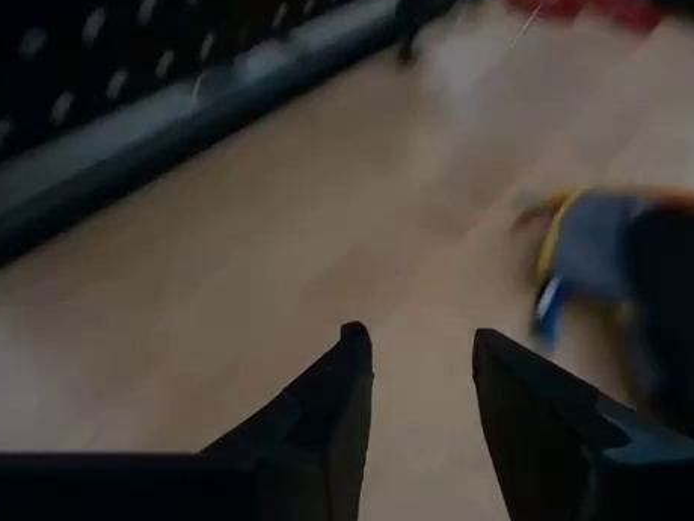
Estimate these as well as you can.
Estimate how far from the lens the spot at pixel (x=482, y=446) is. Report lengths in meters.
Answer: about 0.202 m
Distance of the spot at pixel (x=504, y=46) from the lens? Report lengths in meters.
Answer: about 0.444 m
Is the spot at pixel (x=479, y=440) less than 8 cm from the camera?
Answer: no
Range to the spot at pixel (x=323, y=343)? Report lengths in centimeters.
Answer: about 23.5 cm
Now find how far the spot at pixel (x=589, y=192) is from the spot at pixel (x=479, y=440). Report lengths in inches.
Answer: about 6.0 in
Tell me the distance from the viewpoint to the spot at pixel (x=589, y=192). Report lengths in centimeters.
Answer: about 26.5 cm
